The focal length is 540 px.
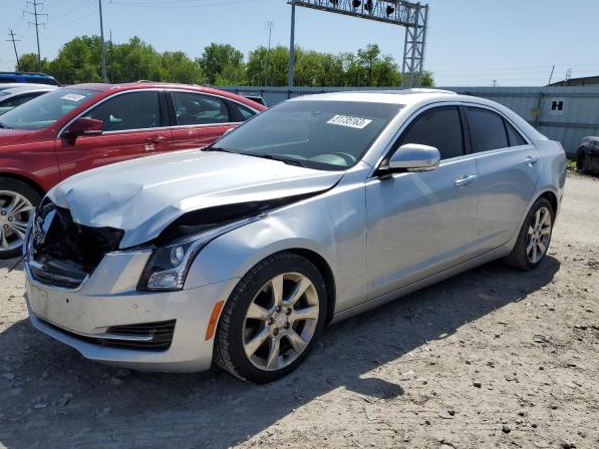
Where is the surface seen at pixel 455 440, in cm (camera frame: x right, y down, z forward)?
(76, 106, 266)

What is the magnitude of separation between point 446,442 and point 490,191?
7.50 feet

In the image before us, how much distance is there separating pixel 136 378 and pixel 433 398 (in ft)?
5.53

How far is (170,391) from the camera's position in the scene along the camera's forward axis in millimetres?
2997

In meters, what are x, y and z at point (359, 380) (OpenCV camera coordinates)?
(0.35, 0.91, 3.16)

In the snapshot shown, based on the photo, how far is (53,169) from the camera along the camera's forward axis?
207 inches

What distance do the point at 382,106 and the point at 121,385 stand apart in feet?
8.28

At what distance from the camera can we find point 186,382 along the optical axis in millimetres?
3083

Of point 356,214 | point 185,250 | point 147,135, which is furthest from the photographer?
point 147,135

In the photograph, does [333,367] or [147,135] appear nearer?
[333,367]

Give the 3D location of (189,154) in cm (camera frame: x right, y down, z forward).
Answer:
(-81, -51, 401)

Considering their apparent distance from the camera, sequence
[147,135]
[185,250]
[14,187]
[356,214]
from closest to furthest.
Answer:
1. [185,250]
2. [356,214]
3. [14,187]
4. [147,135]

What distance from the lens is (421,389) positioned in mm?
3106

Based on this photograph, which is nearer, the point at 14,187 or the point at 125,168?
the point at 125,168

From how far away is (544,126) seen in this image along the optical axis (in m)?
20.3

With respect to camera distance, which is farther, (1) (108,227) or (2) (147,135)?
(2) (147,135)

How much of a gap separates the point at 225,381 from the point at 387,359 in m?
1.04

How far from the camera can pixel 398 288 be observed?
375cm

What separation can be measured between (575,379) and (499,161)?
1.88 meters

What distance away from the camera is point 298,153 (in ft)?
12.2

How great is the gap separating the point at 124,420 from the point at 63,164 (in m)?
3.34

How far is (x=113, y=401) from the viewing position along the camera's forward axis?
2885mm

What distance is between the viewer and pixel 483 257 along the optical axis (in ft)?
14.9
